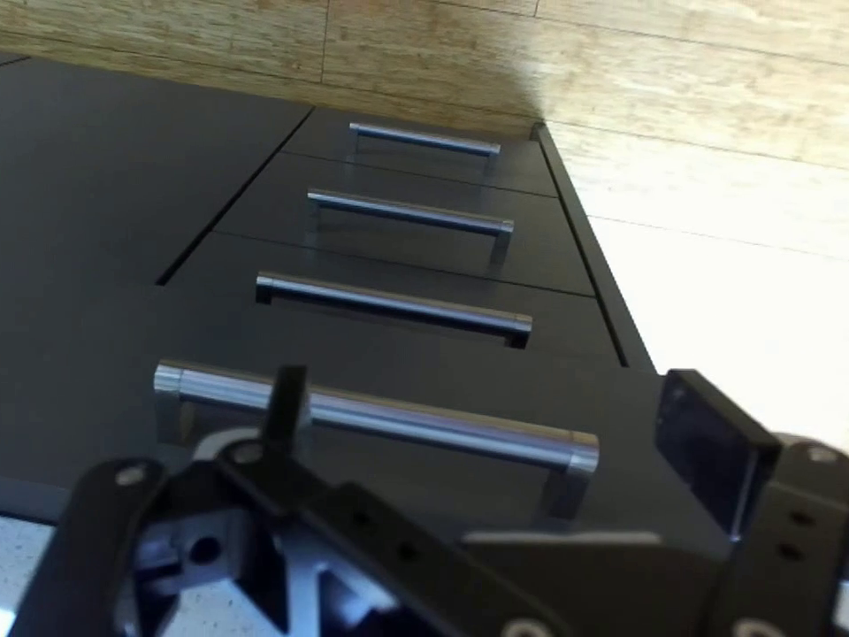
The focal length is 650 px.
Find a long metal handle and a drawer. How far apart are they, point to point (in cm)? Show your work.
Long metal handle: at (482, 319), depth: about 40.2 cm
Drawer: at (493, 235), depth: about 55.1 cm
Offset across the image: about 8.1 cm
Depth offset = 55.1 - 40.2 = 14.9 cm
Total distance = sqrt(offset across the image^2 + depth offset^2) = sqrt(8.1^2 + 14.9^2) = 17.0 cm
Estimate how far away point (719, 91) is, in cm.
95.6
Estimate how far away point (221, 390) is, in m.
0.25
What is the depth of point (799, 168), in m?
0.99
